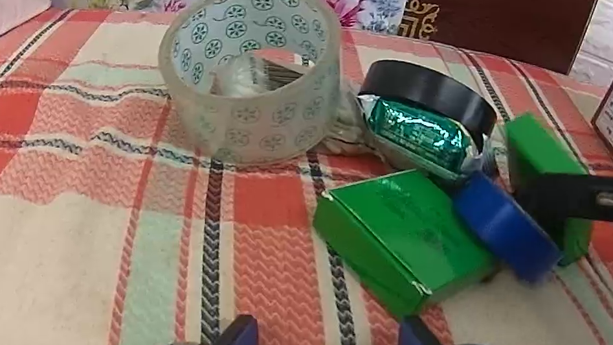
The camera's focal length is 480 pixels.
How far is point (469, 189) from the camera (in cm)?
20.6
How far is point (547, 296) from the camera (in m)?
0.207
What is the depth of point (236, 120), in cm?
20.8
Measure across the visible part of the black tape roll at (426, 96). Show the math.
Actual size ~ 7.1 cm
Edges: (369, 68), (493, 127)
Apparent size = sqrt((493 - 369)**2 + (127 - 68)**2) = 137 px
